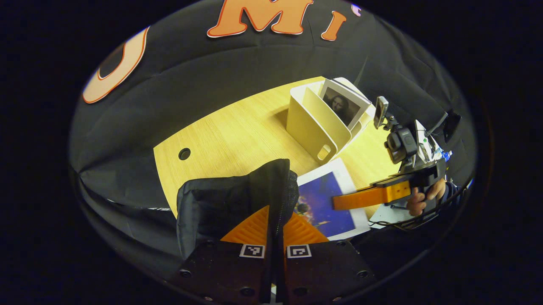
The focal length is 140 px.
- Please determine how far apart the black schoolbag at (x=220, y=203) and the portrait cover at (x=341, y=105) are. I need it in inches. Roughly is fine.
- 20 inches
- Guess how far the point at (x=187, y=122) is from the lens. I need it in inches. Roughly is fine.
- 20 inches
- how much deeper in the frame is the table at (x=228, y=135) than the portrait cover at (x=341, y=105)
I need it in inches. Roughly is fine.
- 6 inches
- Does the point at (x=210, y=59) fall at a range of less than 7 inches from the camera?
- no
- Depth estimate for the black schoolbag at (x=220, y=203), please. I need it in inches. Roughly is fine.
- 13 inches
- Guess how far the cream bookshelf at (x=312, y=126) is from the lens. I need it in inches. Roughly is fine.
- 15 inches
